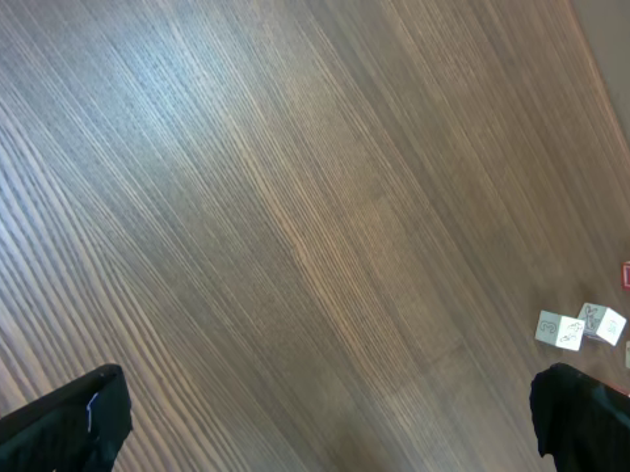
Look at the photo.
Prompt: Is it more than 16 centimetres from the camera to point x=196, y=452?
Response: Yes.

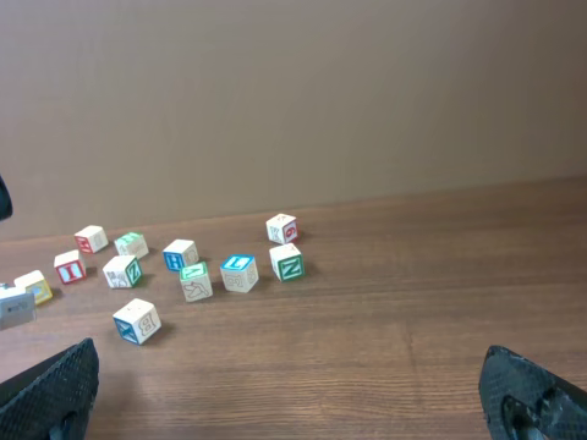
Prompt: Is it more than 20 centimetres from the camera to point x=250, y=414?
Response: Yes.

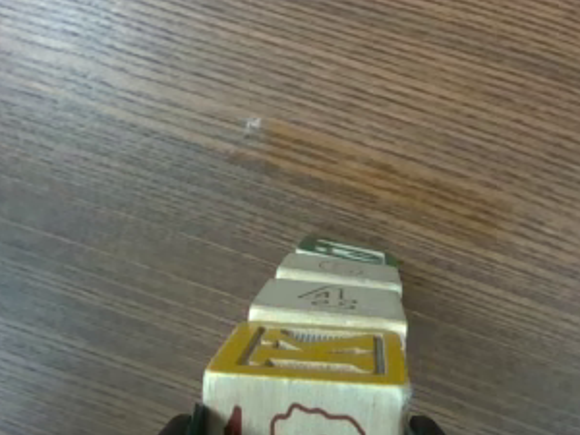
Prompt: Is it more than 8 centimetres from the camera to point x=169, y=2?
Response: Yes.

